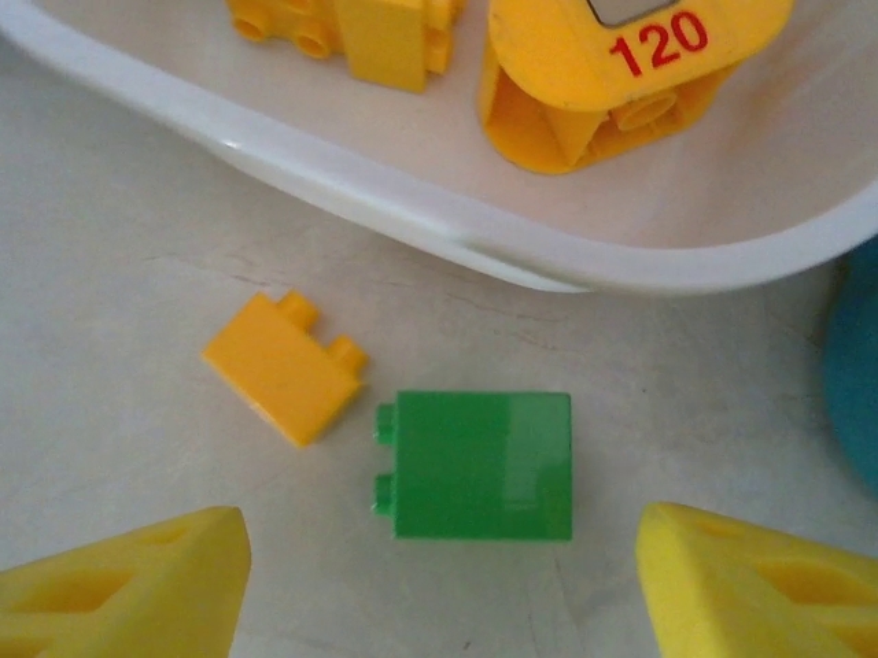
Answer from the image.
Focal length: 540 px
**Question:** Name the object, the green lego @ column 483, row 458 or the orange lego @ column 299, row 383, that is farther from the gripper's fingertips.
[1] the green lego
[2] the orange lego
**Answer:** [2]

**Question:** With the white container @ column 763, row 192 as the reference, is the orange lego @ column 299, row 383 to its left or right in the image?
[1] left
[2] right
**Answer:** [1]

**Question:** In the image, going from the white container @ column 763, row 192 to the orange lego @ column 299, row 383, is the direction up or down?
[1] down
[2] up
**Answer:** [1]

